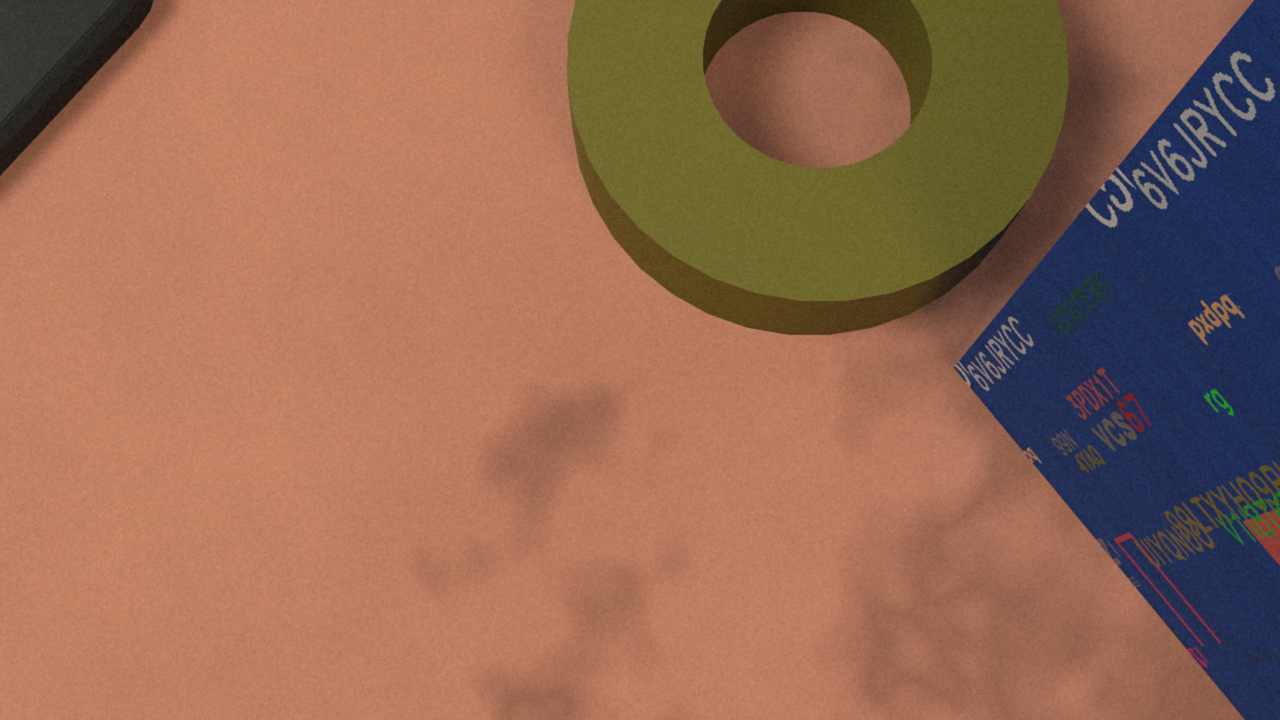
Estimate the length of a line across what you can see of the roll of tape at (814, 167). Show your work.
Actual size ≈ 6.5 cm
Endpoints: (579, 167), (1046, 167)
Size in pixels = 1046 - 579 = 467 px
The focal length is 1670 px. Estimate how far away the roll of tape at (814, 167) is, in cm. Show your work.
Distance = focal length × actual size / size in pixels = 1670 × 6.5 / 467 = 23.2 cm
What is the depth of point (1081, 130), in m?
0.251
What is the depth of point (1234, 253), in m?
0.150
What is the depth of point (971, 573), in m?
0.236
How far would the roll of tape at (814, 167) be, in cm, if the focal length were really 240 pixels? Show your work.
Distance = focal length × actual size / size in pixels = 240 × 6.5 / 467 = 3.3 cm
